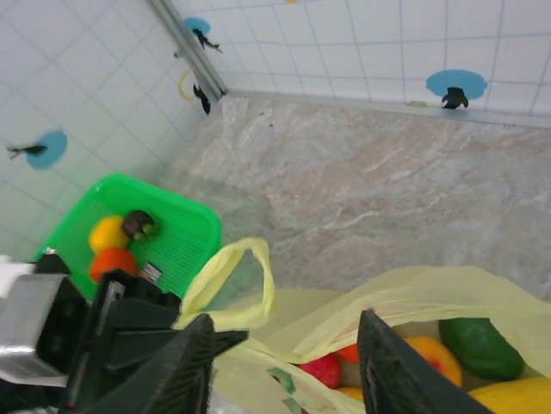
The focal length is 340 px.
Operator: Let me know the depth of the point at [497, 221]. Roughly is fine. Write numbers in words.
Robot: forty-three centimetres
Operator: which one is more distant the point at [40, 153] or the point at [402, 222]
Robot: the point at [40, 153]
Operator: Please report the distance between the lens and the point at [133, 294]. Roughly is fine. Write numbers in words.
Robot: twenty-five centimetres
